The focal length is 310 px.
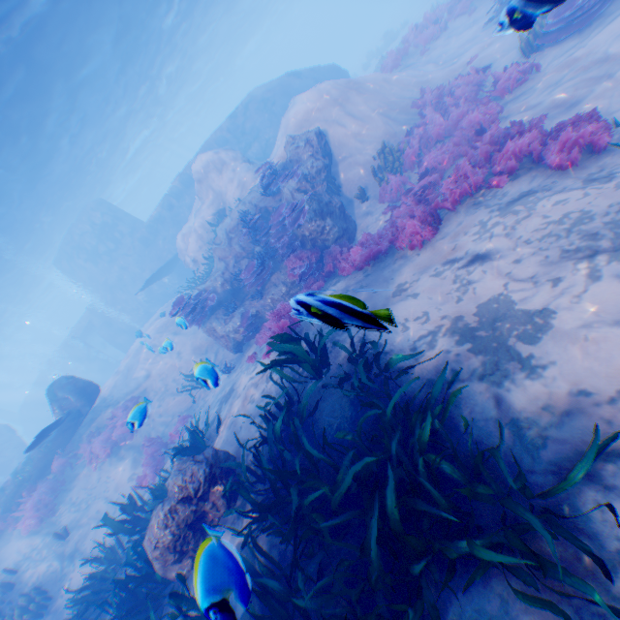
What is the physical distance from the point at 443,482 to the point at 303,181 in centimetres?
1029

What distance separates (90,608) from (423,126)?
1821 cm

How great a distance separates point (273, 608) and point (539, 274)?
555 cm

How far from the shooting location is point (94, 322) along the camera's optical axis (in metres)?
30.0

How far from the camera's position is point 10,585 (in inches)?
384

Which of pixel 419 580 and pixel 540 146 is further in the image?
pixel 540 146

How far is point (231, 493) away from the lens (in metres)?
5.41

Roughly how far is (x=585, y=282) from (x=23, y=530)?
17.6 meters

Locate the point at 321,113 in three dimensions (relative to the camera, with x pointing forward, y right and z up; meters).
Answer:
(12.59, 0.45, 7.97)

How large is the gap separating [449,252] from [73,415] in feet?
51.6

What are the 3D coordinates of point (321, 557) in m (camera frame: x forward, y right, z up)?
(3.54, 0.13, -2.83)

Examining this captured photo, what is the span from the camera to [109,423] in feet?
44.8

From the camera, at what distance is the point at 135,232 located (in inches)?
1091

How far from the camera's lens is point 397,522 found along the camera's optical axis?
10.3 feet

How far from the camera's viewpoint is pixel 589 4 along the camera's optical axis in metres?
8.36

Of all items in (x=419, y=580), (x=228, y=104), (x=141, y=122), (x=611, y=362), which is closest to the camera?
(x=419, y=580)

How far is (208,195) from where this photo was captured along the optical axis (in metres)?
18.2

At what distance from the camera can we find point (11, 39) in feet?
37.8

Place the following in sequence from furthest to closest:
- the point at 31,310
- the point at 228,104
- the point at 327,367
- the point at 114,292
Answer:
the point at 228,104
the point at 31,310
the point at 114,292
the point at 327,367

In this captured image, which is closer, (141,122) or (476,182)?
(476,182)

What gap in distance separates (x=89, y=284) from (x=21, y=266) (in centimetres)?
661

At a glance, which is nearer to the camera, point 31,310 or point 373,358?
point 373,358

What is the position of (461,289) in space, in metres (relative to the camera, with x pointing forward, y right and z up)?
(5.31, 2.60, 0.36)
